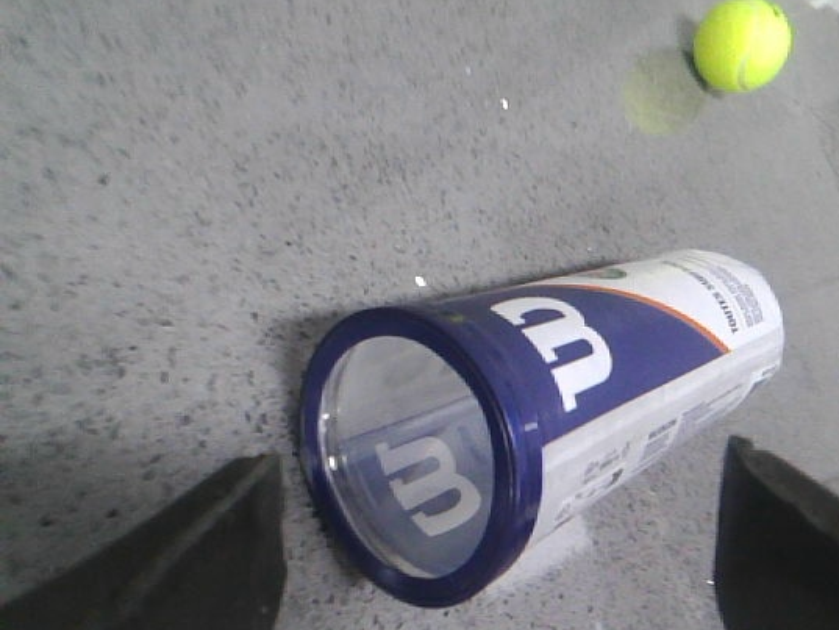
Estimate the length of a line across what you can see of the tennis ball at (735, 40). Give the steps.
Physical size ≈ 6.5 cm
Opposite edges: (700, 23), (783, 65)
Apparent size = √((783 - 700)² + (65 - 23)²) = 93 px
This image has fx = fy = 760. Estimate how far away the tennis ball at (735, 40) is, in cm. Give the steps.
Depth = focal length × physical size / apparent size = 760 × 6.5 / 93 = 53.1 cm
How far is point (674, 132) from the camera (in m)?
0.497
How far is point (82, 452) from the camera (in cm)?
17.8
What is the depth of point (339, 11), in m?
0.297
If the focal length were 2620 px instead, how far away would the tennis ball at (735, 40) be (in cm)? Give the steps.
Depth = focal length × physical size / apparent size = 2620 × 6.5 / 93 = 183.1 cm
